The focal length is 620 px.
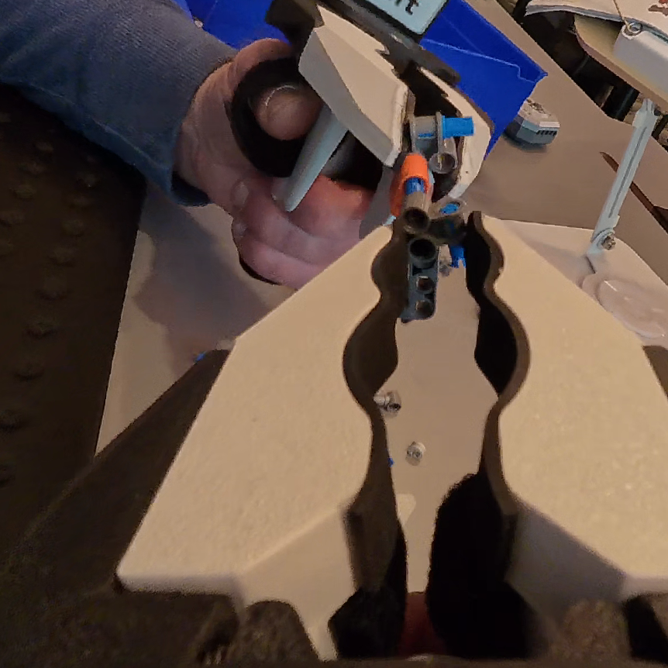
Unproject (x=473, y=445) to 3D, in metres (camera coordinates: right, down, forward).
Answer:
(0.074, 0.056, 0.313)

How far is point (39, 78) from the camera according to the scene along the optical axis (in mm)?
351

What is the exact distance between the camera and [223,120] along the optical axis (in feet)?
0.898

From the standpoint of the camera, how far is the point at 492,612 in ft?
0.762

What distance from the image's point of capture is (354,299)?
10.4cm

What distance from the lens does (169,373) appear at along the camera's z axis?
0.968 ft

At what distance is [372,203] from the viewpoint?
0.222m

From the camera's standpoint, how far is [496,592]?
0.236 metres

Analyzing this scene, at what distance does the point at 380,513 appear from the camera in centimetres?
7.7

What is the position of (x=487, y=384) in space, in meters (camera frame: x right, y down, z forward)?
(0.090, 0.029, 0.349)

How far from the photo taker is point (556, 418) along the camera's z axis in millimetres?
79

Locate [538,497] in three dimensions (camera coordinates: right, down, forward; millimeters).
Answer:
(24, 19, 70)
